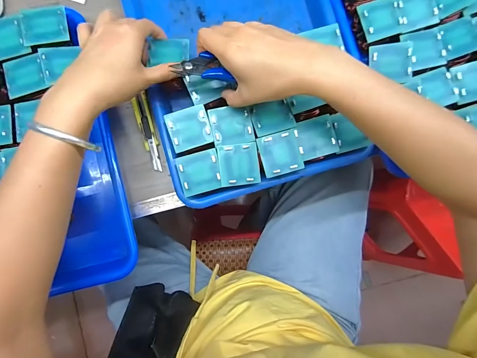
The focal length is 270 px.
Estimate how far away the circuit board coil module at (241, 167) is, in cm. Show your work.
Edges: (236, 144), (242, 185)
Actual size ≈ 4.7 cm
Apparent size = sqrt((242 - 236)^2 + (185 - 144)^2) = 41 px
Distance = focal length * actual size / apparent size = 270 * 4.7 / 41 = 31.0 cm
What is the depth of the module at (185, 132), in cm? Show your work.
Edges: (169, 134), (209, 122)
Actual size ≈ 4.7 cm
Apparent size = sqrt((209 - 169)^2 + (134 - 122)^2) = 42 px
Distance = focal length * actual size / apparent size = 270 * 4.7 / 42 = 30.2 cm
